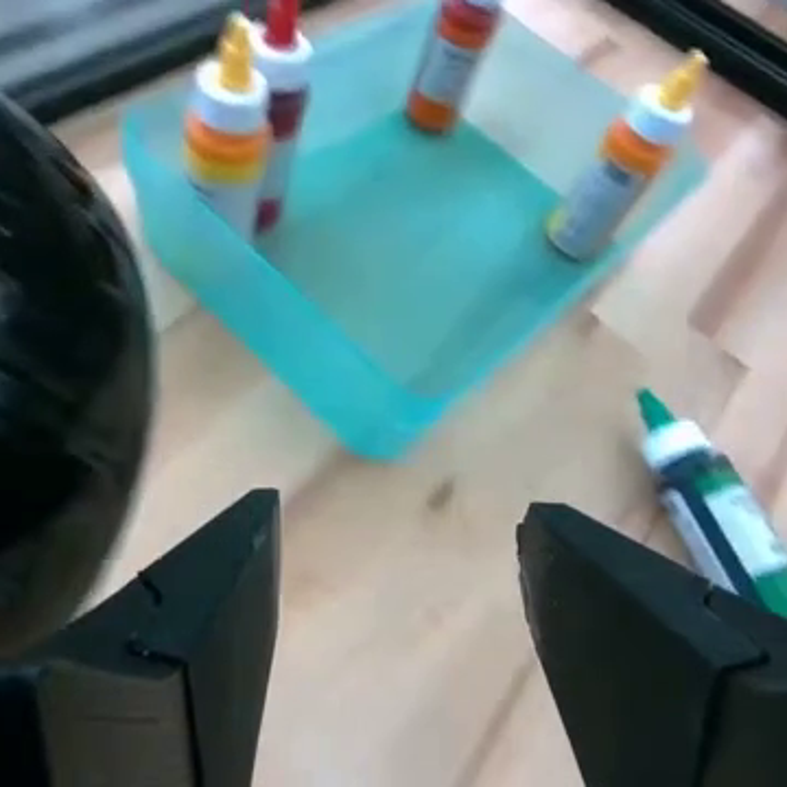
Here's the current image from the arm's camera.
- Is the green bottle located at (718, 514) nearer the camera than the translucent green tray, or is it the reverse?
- The green bottle.
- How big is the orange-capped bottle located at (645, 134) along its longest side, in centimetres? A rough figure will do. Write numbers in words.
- Twelve centimetres.
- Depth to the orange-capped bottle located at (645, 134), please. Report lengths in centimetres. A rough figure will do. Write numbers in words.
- Thirty-four centimetres.
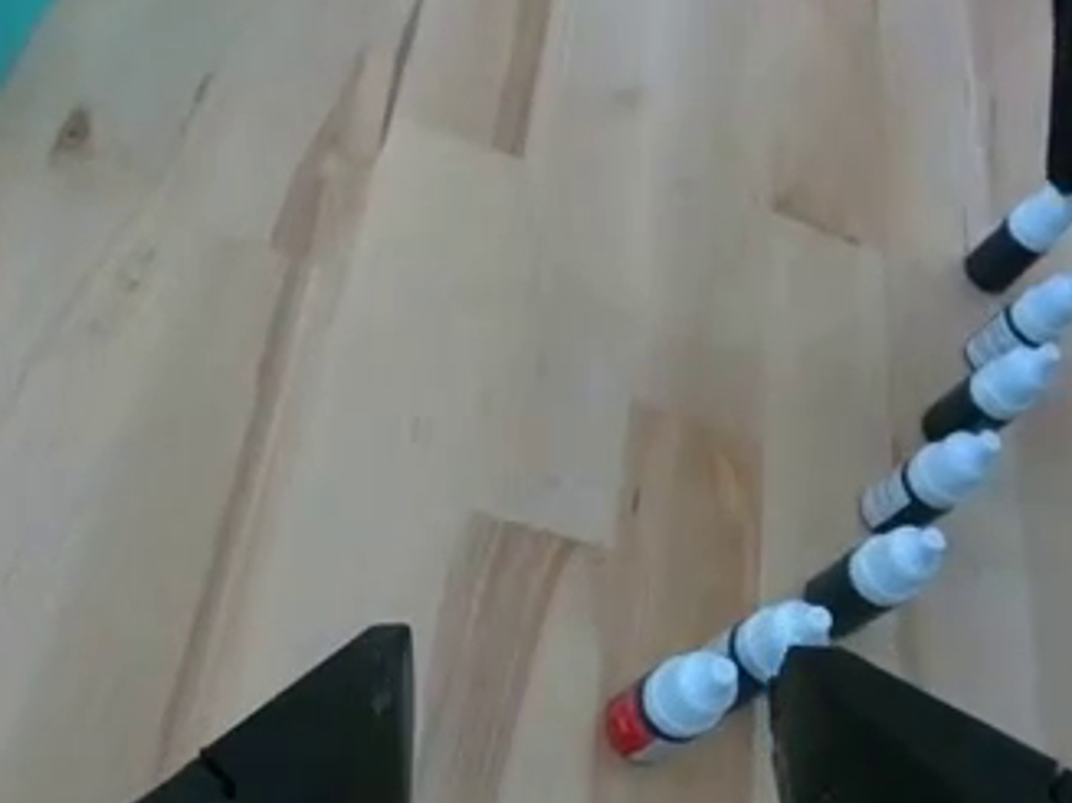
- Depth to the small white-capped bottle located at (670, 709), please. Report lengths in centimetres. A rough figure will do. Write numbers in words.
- Twenty-four centimetres.
